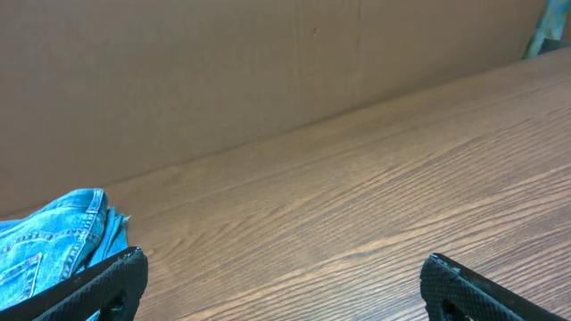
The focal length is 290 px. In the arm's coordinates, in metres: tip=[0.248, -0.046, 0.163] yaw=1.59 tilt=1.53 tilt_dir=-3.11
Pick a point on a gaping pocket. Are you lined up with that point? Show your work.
Gaping pocket: pixel (16, 276)
Going straight down, the gripper lands: below the image
Error right in the image: about -0.321 m
Error up in the image: about 0.146 m
Image right, in the arm's axes = (cos(yaw), sin(yaw)) = (cos(1.59), sin(1.59)) = (-0.019, 1.000)
Image up, in the arm's axes = (-sin(yaw), cos(yaw)) = (-1.000, -0.019)
Move = error right * image right + error up * image up = -0.321 * (-0.019, 1.000) + 0.146 * (-1.000, -0.019) = (-0.140, -0.324) m
New position = tip + move = (0.248, -0.046) + (-0.140, -0.324) = (0.108, -0.370) m
Length of the move = sqrt((-0.140)^2 + (-0.324)^2) = 0.353 m
Lined up (within 0.02 m)? 0.353 >= 0.02, so no
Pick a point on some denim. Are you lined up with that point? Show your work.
Denim: pixel (70, 235)
Going straight down, the gripper lands: below the image
Error right in the image: about -0.283 m
Error up in the image: about 0.189 m
Image right, in the arm's axes = (cos(yaw), sin(yaw)) = (cos(1.59), sin(1.59)) = (-0.019, 1.000)
Image up, in the arm's axes = (-sin(yaw), cos(yaw)) = (-1.000, -0.019)
Move = error right * image right + error up * image up = -0.283 * (-0.019, 1.000) + 0.189 * (-1.000, -0.019) = (-0.184, -0.287) m
New position = tip + move = (0.248, -0.046) + (-0.184, -0.287) = (0.064, -0.333) m
Length of the move = sqrt((-0.184)^2 + (-0.287)^2) = 0.341 m
Lined up (within 0.02 m)? 0.341 >= 0.02, so no
